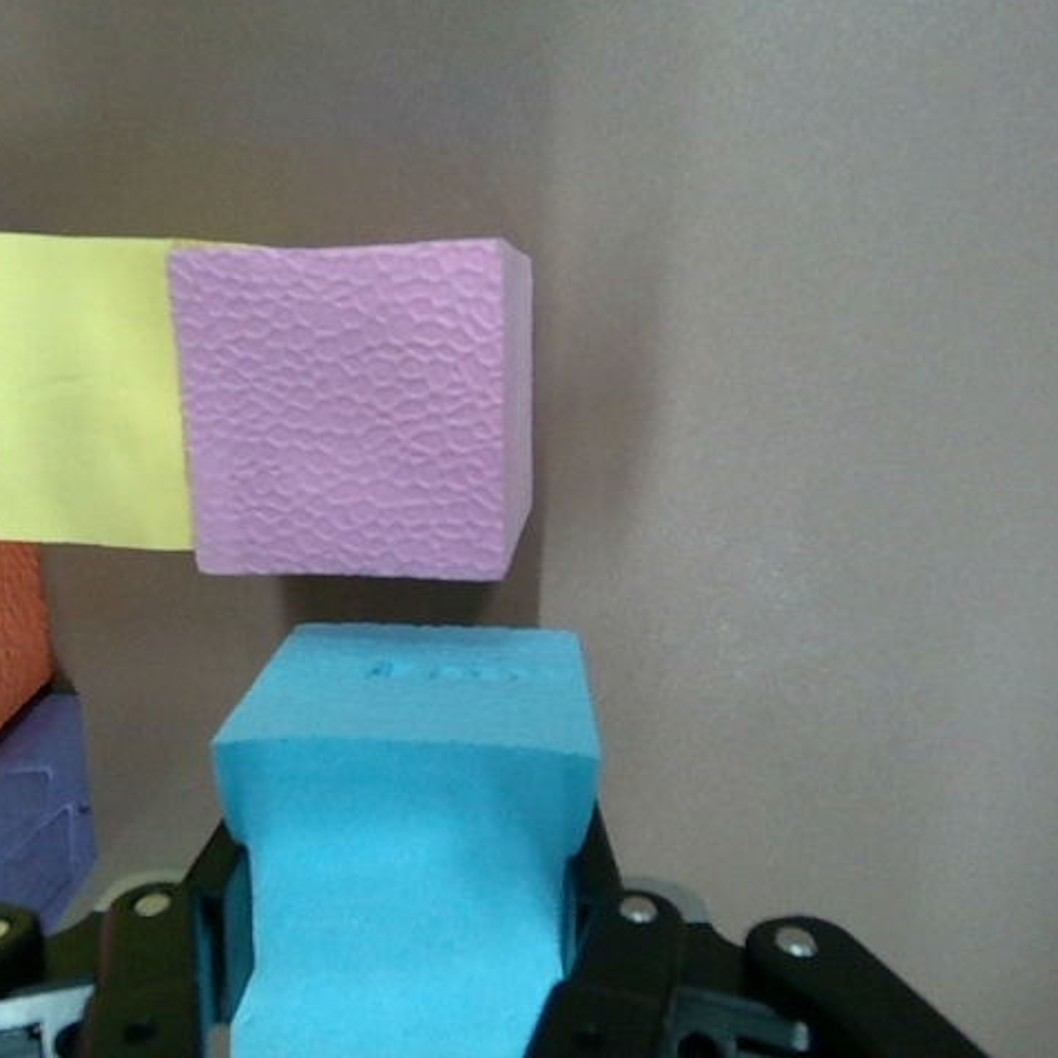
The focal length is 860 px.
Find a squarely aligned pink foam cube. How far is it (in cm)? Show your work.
Location: (359, 377)
Opposite edges: (349, 249), (349, 574)
Span in pixels = 574 − 249 = 325 px
Actual span ≈ 5.7 cm
Distance from the camera = focal length × actual span / span in pixels = 860 × 5.7 / 325 = 15.1 cm
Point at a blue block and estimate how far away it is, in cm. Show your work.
Location: (408, 769)
Opposite edges: (242, 841), (581, 841)
Span in pixels = 581 − 242 = 339 px
Actual span ≈ 5.3 cm
Distance from the camera = focal length × actual span / span in pixels = 860 × 5.3 / 339 = 13.4 cm
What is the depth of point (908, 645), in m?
0.21
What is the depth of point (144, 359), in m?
0.15
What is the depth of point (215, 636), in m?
0.24
